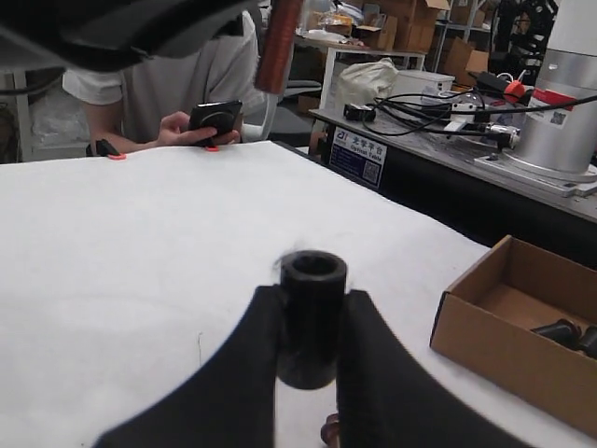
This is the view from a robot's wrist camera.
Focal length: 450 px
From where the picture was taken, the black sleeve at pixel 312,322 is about 11 cm away.
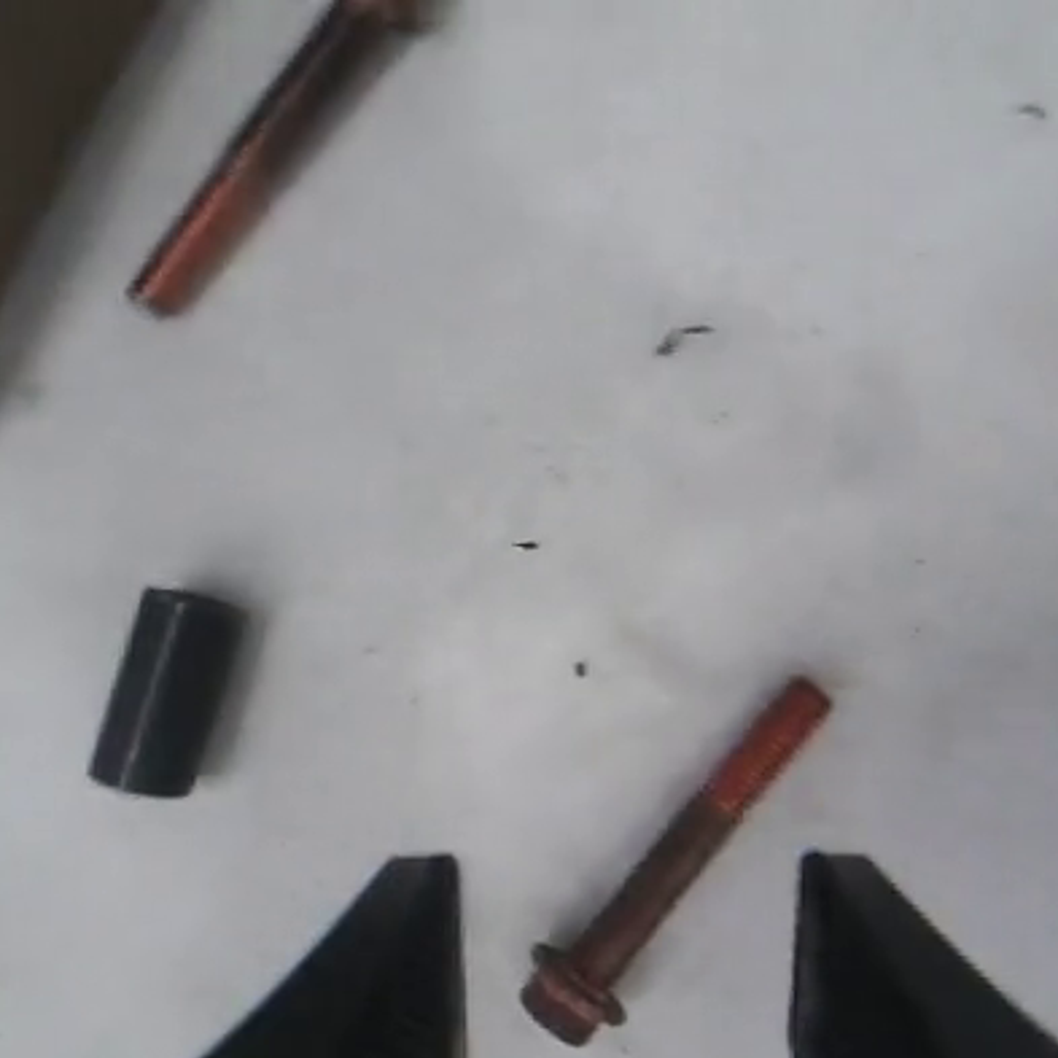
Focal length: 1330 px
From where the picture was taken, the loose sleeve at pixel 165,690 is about 22 cm away.
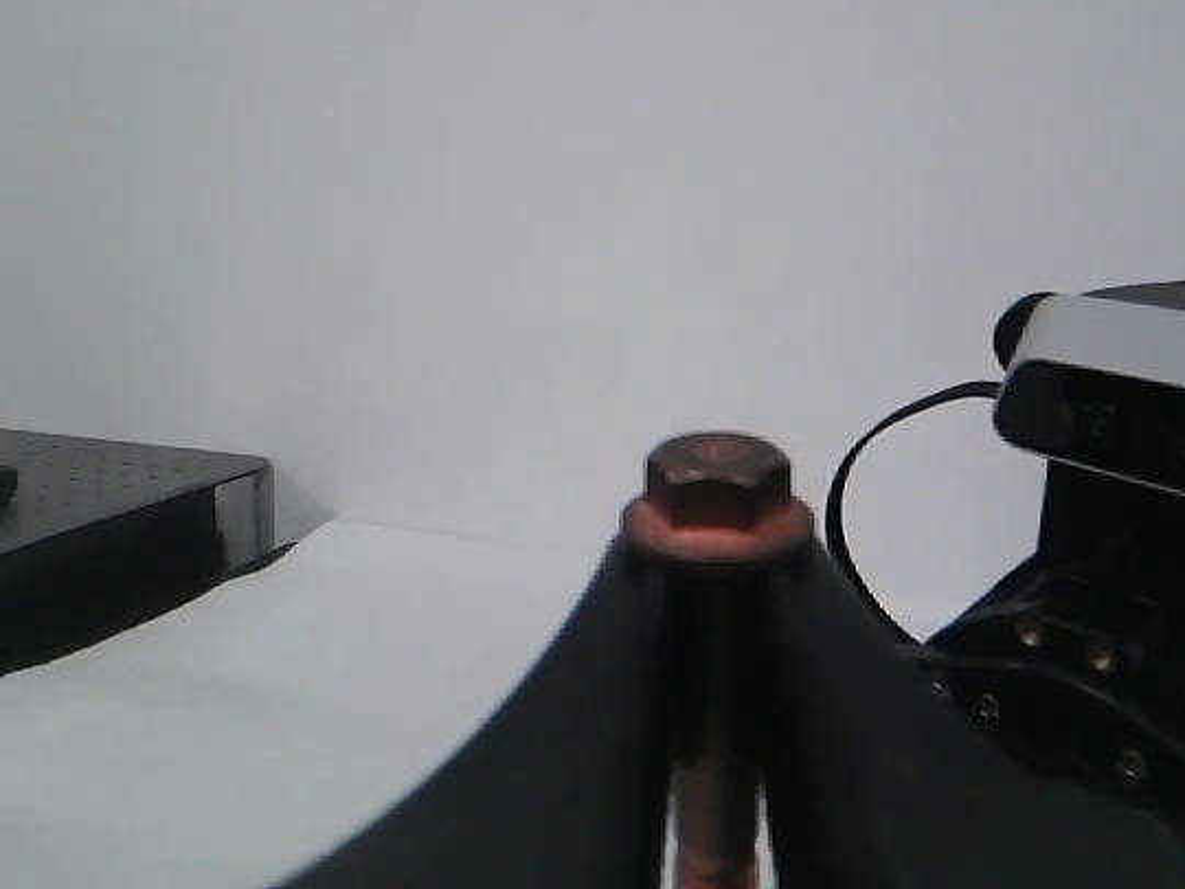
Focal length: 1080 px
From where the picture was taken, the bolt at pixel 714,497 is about 11 cm away.
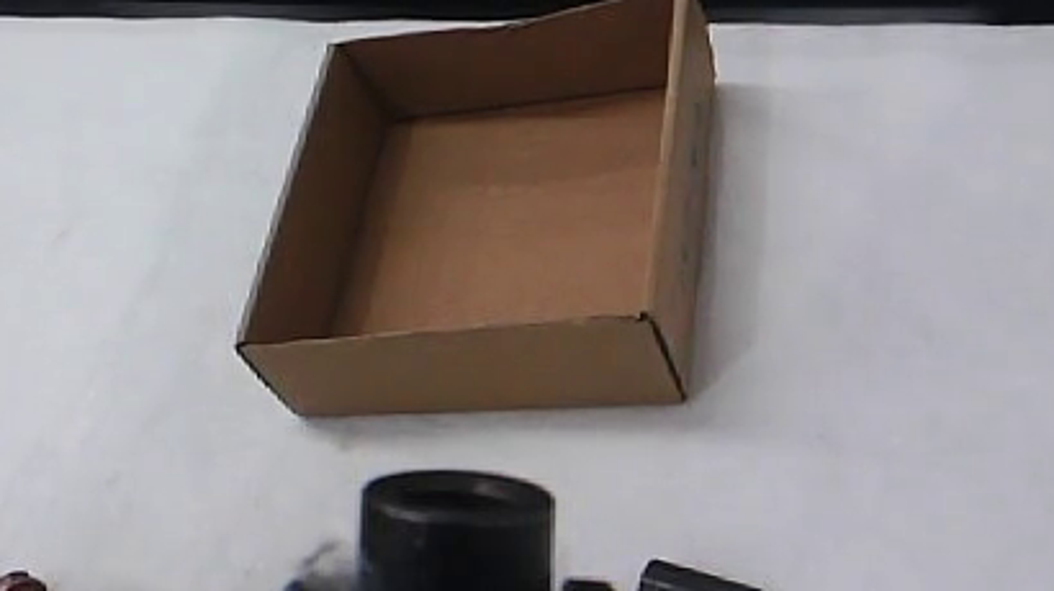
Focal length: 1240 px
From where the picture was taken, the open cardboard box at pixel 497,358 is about 40 cm away.
